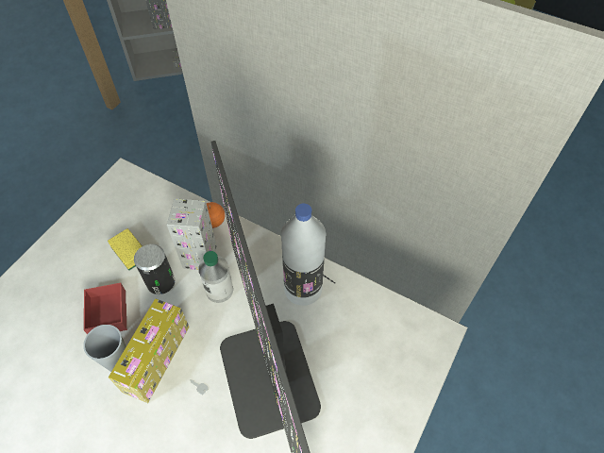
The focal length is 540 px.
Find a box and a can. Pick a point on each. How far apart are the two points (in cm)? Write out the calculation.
Box: pixel (191, 231), depth ≈ 113.0 cm
Can: pixel (154, 269), depth ≈ 113.7 cm
Difference across the image ≈ 11.3 cm
Depth difference = 113.7 - 113.0 = 0.7 cm
Distance = √(difference across the image² + depth difference²) = √(11.3² + 0.7²) = 11.3 cm
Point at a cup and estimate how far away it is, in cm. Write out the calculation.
Location: (104, 345)
Edges: (94, 359), (116, 327)
Apparent span = √((116 - 94)² + (359 - 327)²) = 39 px
Actual span ≈ 8.3 cm
Distance from the camera = focal length × actual span / apparent span = 540 × 8.3 / 39 = 114.9 cm
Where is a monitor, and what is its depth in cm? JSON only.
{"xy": [250, 359], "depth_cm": 113.7}
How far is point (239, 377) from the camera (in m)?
1.114
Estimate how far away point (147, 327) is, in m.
1.082
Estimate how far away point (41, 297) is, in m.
1.228
